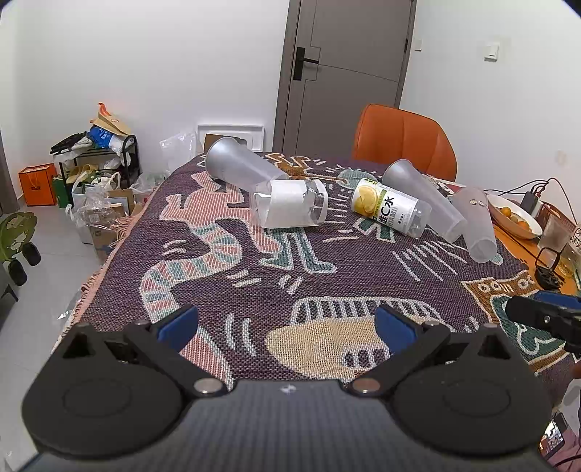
**Question:** Jaw opening for the lemon bottle located at x=390, y=208?
**Answer:** Approximately 0.061 m.

**Question:** Tell me how far into the scene the white-labelled bottle located at x=290, y=208 sits, measured from the camera.
**Answer:** Approximately 0.361 m.

**Question:** How far is the patterned blanket located at x=225, y=254 located from the lemon bottle located at x=390, y=208?
**Answer:** Approximately 0.257 m.

